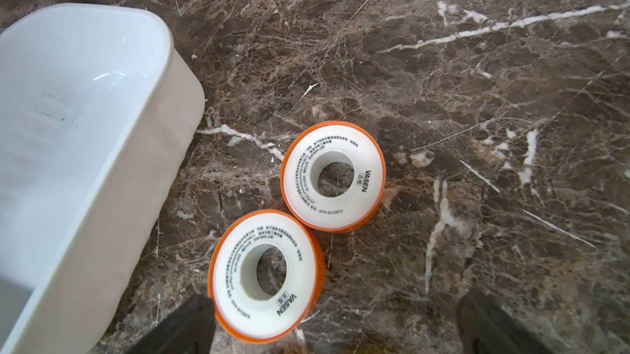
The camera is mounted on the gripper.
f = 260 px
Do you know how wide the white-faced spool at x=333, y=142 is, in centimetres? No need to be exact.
Around 7 centimetres across.

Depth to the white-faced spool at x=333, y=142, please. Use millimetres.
Roughly 185 millimetres.

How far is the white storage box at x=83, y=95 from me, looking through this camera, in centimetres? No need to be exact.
The camera is 25 centimetres from the white storage box at x=83, y=95.

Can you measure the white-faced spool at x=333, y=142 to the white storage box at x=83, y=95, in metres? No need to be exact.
It's about 0.25 metres.

